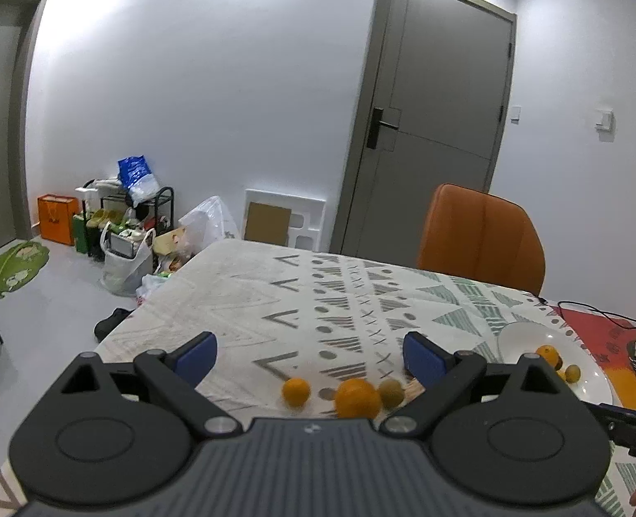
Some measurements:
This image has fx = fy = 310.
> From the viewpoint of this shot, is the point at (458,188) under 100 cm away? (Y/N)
Y
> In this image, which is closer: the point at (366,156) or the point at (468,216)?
the point at (468,216)
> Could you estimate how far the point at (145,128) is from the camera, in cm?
157.8 cm
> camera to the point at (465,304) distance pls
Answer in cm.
47.1 cm
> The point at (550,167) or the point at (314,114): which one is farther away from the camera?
the point at (314,114)
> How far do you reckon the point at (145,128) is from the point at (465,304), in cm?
194.0 cm
